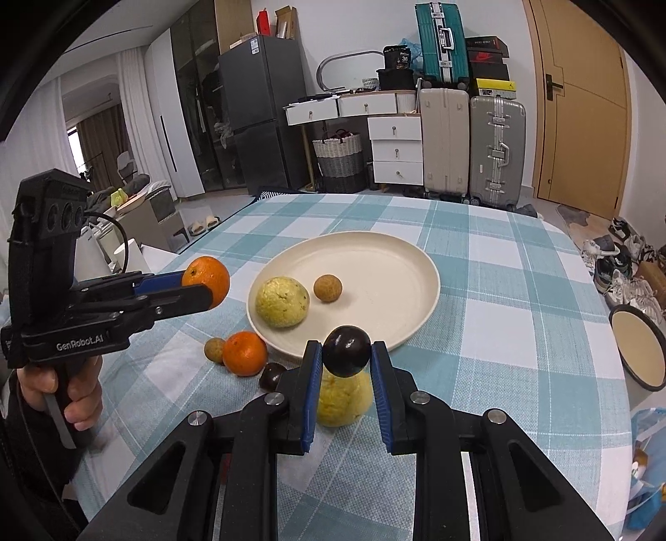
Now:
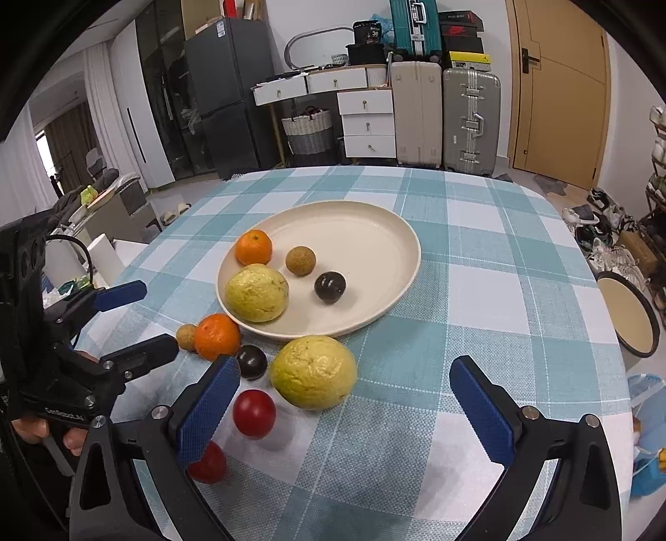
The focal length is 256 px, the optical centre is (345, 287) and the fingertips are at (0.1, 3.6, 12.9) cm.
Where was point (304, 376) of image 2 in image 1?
[325, 394]
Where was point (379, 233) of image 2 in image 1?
[402, 265]
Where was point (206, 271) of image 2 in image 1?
[235, 289]
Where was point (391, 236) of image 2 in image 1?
[413, 269]
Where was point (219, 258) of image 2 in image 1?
[250, 278]
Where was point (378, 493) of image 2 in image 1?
[381, 506]
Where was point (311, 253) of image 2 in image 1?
[338, 282]
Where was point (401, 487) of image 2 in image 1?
[402, 502]
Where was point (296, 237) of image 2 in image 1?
[324, 265]
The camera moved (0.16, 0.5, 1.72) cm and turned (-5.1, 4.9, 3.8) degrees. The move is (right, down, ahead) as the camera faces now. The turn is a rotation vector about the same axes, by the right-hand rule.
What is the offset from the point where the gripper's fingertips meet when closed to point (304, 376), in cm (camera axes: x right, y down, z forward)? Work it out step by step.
Match in image 1: (325, 394)
Lens distortion: small
Corrected for the turn = (325, 394) rotated by (5.1, -4.9, -3.8) degrees = (310, 371)
Disparity in x = 310 - 304 = 6 px, too small to triangulate
Depth by eye ≈ 13.5 cm
Right of the camera ≈ -2.3 cm
Down from the camera ≈ 4.9 cm
From the fingertips = (right, down, depth) - fingertips = (-2.3, 4.9, 13.5) - (0.1, 3.6, 12.9) = (-2.4, 1.3, 0.6) cm
Between the fingers? maybe
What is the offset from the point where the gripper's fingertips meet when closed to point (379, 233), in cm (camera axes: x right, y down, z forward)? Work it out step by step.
Match in image 1: (402, 265)
Lens distortion: small
Corrected for the turn = (402, 265) rotated by (5.1, -4.9, -3.8) degrees = (378, 239)
Disparity in y = 239 - 233 = 6 px, too small to triangulate
Depth by eye ≈ 28.6 cm
Right of the camera ≈ 3.9 cm
Down from the camera ≈ -6.2 cm
From the fingertips = (right, down, depth) - fingertips = (3.9, -6.2, 28.6) - (0.1, 3.6, 12.9) = (3.8, -9.8, 15.7) cm
Between the fingers? no
